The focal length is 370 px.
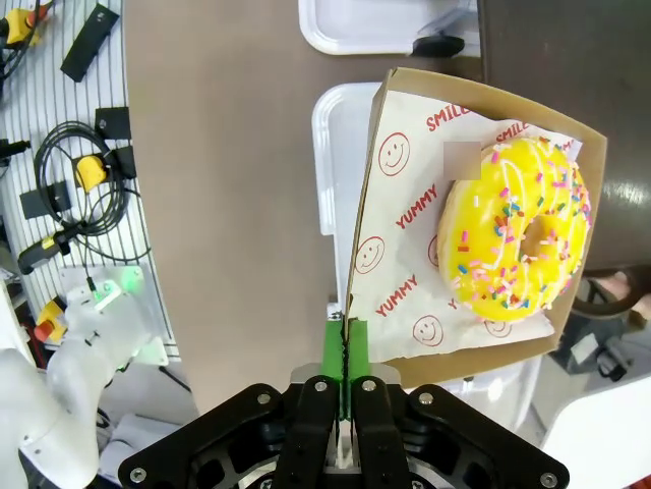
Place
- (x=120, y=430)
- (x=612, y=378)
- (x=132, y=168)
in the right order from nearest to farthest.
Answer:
(x=132, y=168) < (x=612, y=378) < (x=120, y=430)

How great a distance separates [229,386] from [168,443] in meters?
0.54

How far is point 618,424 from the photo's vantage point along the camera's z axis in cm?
64.3

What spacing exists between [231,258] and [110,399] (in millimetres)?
1917

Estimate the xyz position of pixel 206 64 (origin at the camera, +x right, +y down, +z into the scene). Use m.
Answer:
(-0.151, -0.235, 0.407)

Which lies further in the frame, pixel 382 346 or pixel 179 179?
pixel 179 179

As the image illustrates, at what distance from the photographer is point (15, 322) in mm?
645

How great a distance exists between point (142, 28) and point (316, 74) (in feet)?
0.82

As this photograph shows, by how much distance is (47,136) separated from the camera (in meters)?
0.54

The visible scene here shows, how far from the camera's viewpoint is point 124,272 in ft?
2.17

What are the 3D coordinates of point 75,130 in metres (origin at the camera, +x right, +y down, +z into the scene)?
(-0.462, -0.222, 0.543)

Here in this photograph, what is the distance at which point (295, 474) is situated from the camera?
0.07 metres

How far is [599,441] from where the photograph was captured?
26.04 inches

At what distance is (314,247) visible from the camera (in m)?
0.49

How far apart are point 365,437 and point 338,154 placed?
39.0 cm

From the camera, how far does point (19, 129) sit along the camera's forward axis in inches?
22.33

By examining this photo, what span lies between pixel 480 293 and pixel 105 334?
0.64m

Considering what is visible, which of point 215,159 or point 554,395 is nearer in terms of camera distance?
point 215,159

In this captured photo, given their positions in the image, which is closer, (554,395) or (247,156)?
(247,156)

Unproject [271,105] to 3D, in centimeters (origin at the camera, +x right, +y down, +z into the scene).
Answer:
(-6.8, -17.9, 42.4)

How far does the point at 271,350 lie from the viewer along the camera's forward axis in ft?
1.80

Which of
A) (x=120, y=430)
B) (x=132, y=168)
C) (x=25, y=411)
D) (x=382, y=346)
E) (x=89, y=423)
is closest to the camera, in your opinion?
(x=382, y=346)

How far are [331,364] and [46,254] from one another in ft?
2.53
